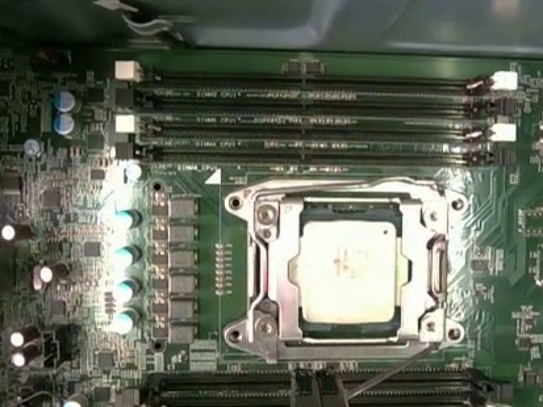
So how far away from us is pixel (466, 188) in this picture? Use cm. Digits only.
22.4
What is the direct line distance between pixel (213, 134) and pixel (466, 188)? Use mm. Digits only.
111
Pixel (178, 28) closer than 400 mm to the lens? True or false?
True
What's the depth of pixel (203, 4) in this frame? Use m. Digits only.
0.185
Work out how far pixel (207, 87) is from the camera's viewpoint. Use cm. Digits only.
21.8
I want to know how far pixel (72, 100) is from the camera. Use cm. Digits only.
21.0
